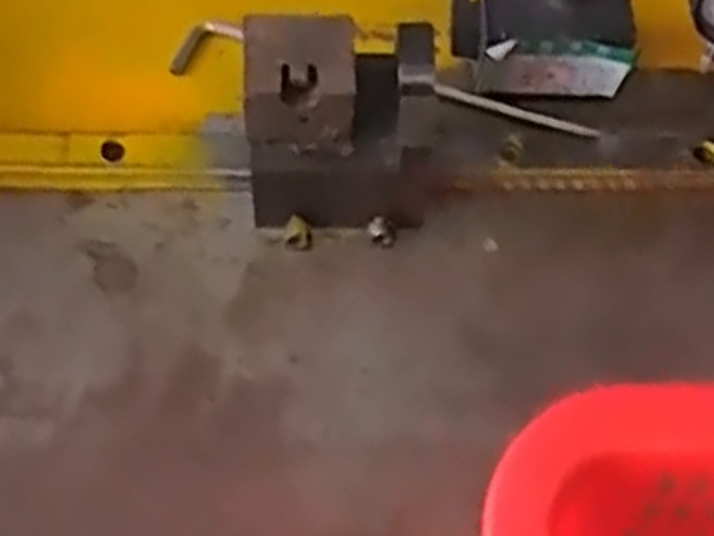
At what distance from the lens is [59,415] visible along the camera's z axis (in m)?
0.32

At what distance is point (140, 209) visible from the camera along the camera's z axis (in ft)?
1.13

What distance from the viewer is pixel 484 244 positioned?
1.148ft

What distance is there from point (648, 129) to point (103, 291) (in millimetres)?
176

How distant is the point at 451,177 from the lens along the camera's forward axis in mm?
349

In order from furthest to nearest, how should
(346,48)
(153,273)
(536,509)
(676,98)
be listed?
(676,98) > (153,273) > (346,48) > (536,509)

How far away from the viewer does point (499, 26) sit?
34.4cm

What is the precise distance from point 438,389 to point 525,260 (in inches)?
1.93

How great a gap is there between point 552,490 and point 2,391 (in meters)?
0.16

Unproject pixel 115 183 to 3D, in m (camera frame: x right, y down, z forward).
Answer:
(-0.072, -0.025, 0.341)

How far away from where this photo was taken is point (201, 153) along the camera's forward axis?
343 mm

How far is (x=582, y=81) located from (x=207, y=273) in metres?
0.13

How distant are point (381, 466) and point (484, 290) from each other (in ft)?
0.20

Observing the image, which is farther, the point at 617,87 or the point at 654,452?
the point at 617,87

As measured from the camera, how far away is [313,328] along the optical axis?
33.8 centimetres

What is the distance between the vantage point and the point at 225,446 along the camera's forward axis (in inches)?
12.74

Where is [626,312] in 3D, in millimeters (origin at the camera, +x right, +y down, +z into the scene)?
(82, 13, 348)

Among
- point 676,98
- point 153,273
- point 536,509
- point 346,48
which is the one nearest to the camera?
point 536,509

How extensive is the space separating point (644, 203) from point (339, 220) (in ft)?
0.31

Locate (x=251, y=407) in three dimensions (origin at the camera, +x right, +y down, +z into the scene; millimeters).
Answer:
(-30, 40, 328)

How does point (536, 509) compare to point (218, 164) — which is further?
point (218, 164)

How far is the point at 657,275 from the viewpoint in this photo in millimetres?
350
